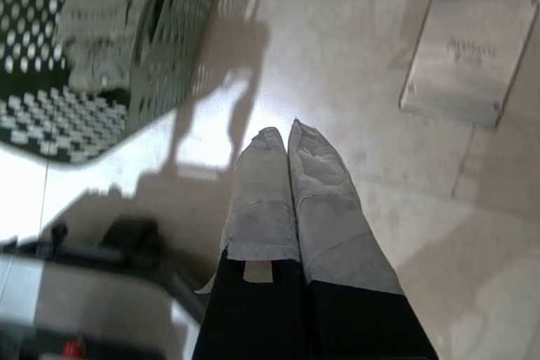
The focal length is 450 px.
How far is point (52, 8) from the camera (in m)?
0.71
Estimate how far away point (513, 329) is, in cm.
75.4
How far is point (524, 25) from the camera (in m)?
0.68
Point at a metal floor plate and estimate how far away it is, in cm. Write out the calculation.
Position in the image: (485, 5)
Endpoints: (423, 28), (519, 59)
Size in the image = √((519 - 423)² + (59 - 28)²) = 101 px
Physical size ≈ 15.4 cm
Distance = focal length × physical size / size in the image = 450 × 15.4 / 101 = 68.6 cm
